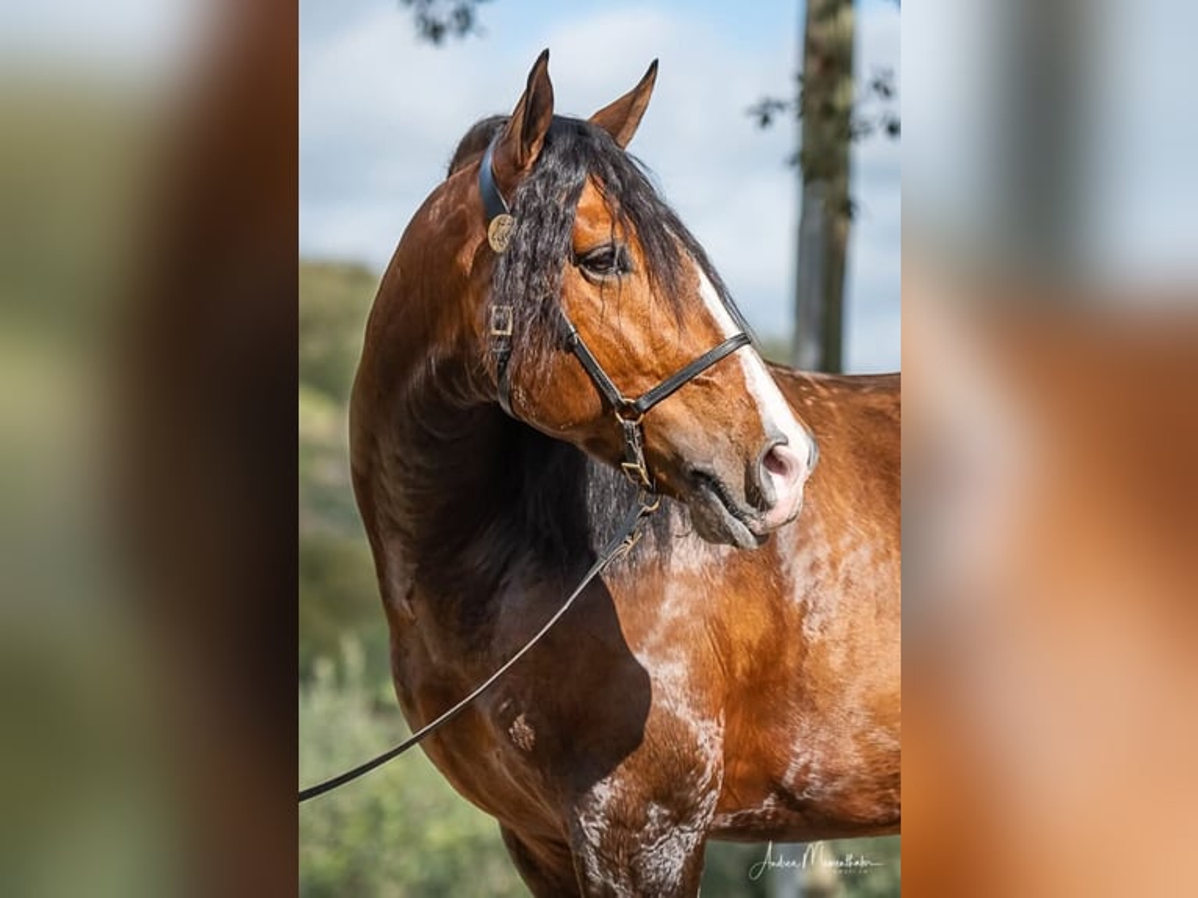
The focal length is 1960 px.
3D dist the lead rope at pixel (487,684) to the halter cheek strap at pixel (498,244) (metres) ... 0.56
camera-to-lead rope distance (metres) ... 2.45
lens-to-halter cheek strap at pixel (498,244) distance (metres) ... 2.53
